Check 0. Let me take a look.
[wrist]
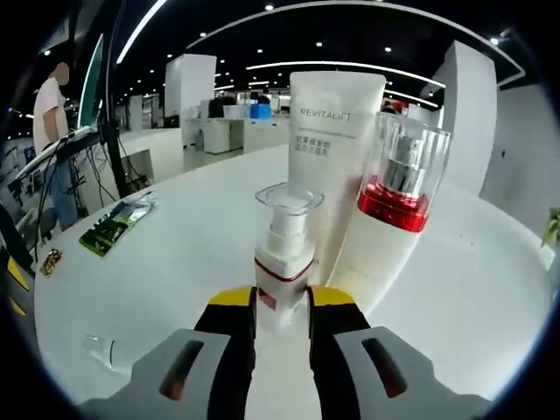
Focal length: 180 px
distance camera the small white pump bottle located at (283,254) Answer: About 0.09 m from the camera.
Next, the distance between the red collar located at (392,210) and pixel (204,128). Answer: The distance is about 4.02 m.
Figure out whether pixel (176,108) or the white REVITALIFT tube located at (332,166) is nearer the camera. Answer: The white REVITALIFT tube located at (332,166), I think.
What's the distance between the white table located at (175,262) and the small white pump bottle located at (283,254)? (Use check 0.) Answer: It's about 0.17 m.
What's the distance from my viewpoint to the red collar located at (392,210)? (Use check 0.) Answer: 0.07 m, roughly.
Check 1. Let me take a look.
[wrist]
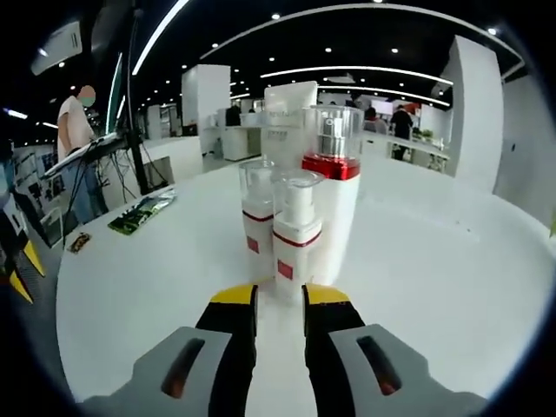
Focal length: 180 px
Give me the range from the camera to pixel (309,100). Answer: 0.12 m, roughly.
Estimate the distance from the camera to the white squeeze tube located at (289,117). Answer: It's roughly 0.14 m from the lens.
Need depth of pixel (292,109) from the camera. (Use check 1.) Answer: About 0.13 m.
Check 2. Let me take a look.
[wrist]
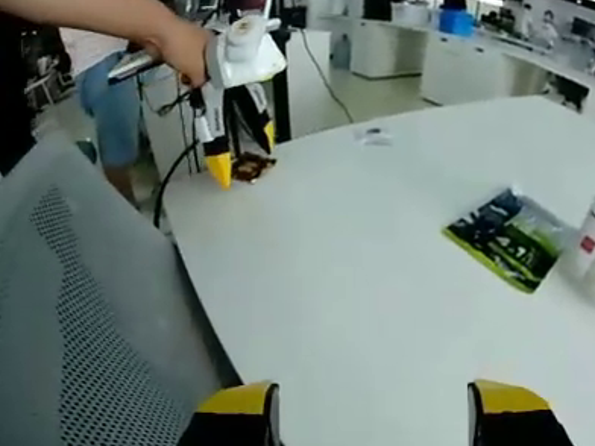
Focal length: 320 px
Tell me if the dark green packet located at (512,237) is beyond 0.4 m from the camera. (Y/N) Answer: N.
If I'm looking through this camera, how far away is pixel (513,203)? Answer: It's 0.33 m away.
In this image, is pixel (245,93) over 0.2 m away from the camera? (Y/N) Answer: Y.
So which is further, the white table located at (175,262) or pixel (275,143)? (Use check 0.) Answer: That would be pixel (275,143).
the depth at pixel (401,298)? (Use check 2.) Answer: Its depth is about 0.25 m.
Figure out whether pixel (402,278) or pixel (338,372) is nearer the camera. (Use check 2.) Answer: Pixel (338,372) is closer to the camera.
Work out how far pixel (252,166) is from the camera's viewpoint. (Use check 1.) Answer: Somewhere near 0.15 m.
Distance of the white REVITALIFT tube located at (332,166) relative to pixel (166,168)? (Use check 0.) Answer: Around 1.98 m, point to point.
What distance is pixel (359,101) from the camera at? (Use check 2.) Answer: Roughly 2.85 m.
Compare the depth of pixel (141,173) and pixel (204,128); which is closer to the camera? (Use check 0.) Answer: Pixel (141,173) is closer.
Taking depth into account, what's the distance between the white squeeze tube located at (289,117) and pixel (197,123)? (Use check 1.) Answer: I get 4.68 m.
